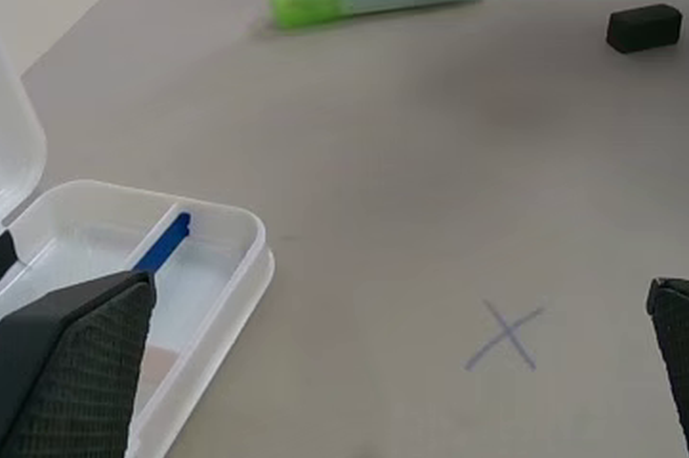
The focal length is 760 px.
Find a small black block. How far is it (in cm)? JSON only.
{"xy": [640, 29], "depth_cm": 34.4}
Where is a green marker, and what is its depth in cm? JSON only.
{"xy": [304, 0], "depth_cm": 38.3}
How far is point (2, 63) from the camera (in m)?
0.228
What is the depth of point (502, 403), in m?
0.203
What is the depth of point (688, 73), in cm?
33.3
